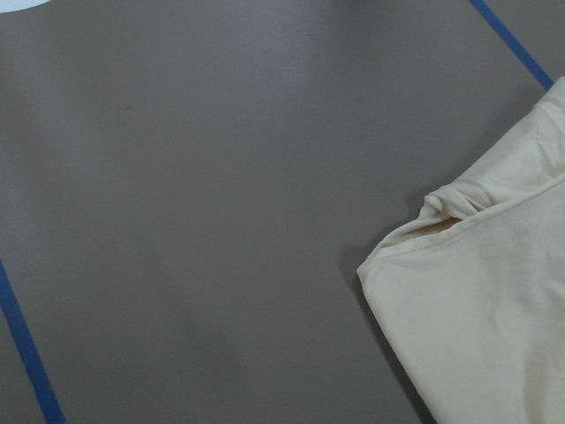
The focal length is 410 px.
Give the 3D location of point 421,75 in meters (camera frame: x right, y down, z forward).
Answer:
(0.102, -0.103, 0.303)

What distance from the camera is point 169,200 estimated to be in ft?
0.900

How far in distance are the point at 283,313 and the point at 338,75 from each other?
175 millimetres

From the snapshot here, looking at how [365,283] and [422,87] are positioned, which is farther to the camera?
[422,87]

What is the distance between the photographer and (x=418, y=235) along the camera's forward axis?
0.881 feet

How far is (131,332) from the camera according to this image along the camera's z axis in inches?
9.88

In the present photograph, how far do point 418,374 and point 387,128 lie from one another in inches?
6.41

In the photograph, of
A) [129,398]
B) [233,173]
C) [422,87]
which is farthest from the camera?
[422,87]

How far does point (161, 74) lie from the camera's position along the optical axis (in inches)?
11.85

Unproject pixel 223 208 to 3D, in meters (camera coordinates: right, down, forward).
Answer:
(-0.039, -0.004, 0.273)

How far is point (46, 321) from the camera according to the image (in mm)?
252

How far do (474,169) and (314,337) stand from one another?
0.518 feet

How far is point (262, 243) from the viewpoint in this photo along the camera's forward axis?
0.267m

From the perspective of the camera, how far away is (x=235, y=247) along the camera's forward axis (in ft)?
0.873

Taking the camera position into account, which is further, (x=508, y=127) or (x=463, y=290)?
(x=508, y=127)

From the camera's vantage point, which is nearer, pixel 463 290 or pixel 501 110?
pixel 463 290

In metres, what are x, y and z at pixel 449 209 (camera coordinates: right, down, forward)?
(0.111, -0.003, 0.274)

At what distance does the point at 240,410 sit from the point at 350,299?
3.64 inches

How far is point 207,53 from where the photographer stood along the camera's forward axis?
1.004 feet

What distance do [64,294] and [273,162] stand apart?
0.158 metres

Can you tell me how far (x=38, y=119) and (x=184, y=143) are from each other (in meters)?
0.106

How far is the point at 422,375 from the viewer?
0.803ft

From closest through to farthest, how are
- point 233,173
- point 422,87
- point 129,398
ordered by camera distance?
1. point 129,398
2. point 233,173
3. point 422,87
